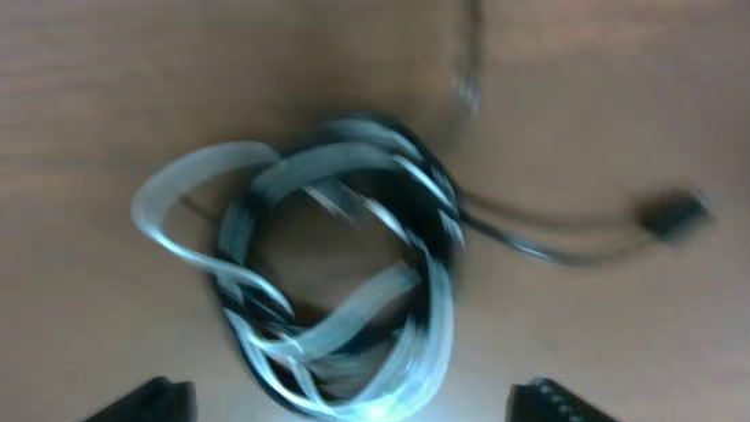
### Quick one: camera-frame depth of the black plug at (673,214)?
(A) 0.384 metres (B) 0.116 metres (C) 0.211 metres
(C) 0.211 metres

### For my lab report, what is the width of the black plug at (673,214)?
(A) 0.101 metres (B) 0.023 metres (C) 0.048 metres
(B) 0.023 metres

